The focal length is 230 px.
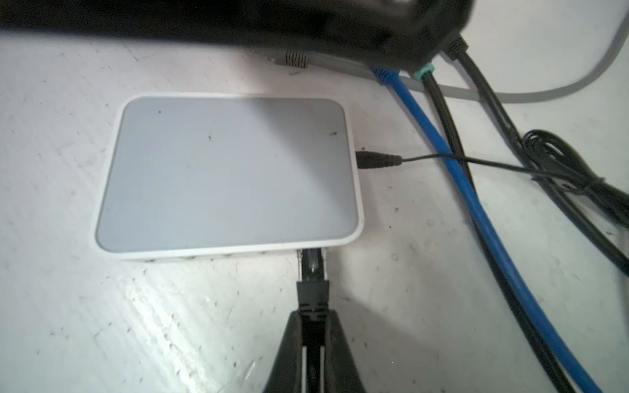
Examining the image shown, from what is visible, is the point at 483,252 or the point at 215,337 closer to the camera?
the point at 215,337

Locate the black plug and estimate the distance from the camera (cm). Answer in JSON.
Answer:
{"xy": [311, 294], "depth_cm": 8.8}

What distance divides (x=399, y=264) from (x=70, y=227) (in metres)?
0.166

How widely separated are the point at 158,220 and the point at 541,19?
0.322 meters

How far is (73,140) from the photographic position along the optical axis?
0.123 m

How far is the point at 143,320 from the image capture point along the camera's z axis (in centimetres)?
10.2

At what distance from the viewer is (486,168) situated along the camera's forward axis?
0.144 m

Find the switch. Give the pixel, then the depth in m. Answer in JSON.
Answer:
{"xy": [229, 175], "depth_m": 0.095}

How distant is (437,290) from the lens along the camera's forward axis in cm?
11.9

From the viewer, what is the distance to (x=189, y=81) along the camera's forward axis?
0.141 m

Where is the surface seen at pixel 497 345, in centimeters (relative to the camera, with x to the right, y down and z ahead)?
(9.1, 6.9, 11.4)

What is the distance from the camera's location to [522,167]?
144 mm

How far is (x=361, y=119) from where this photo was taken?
0.146 metres

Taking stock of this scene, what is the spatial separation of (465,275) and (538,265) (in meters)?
0.045

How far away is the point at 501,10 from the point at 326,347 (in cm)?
28.0

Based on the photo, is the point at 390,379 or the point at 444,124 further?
the point at 444,124

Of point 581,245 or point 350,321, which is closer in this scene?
point 350,321

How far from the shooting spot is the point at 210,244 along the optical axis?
0.087m

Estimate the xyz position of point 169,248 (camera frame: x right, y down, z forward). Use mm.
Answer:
(-55, 18, 86)
